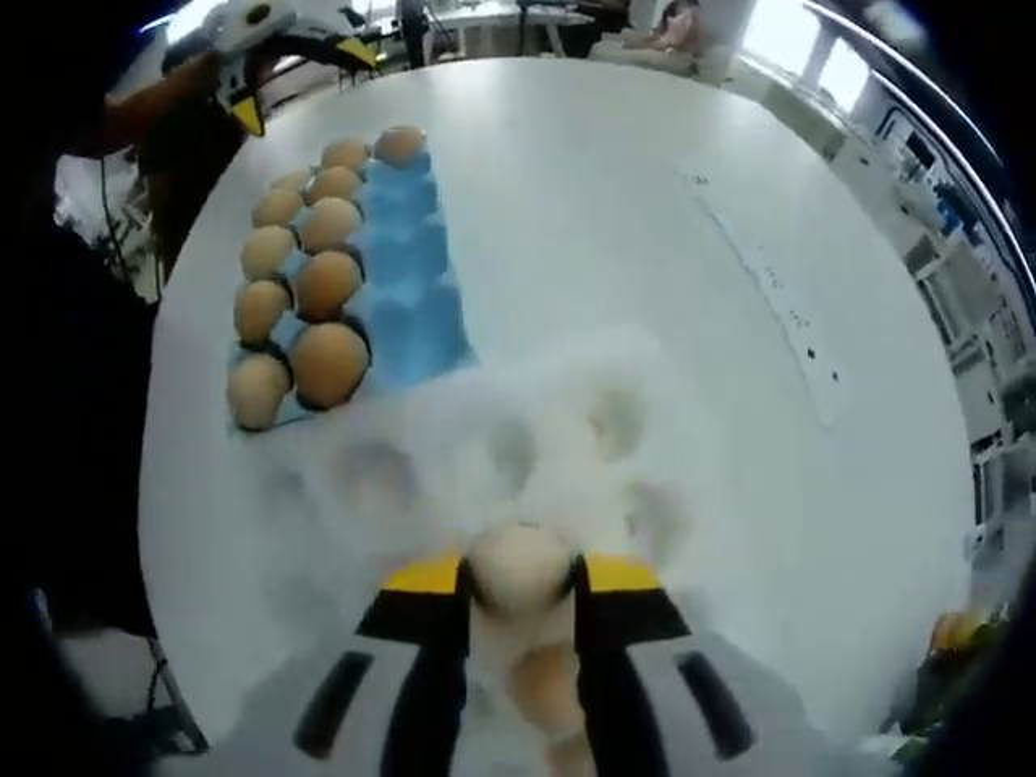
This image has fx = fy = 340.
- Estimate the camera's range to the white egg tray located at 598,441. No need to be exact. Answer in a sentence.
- The white egg tray located at 598,441 appears at a camera distance of 14 cm.
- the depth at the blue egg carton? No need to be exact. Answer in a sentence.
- The photo places the blue egg carton at a depth of 16 cm.
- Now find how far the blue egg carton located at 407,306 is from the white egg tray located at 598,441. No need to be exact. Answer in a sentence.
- A straight line from the white egg tray located at 598,441 to the blue egg carton located at 407,306 would be 11 cm long.
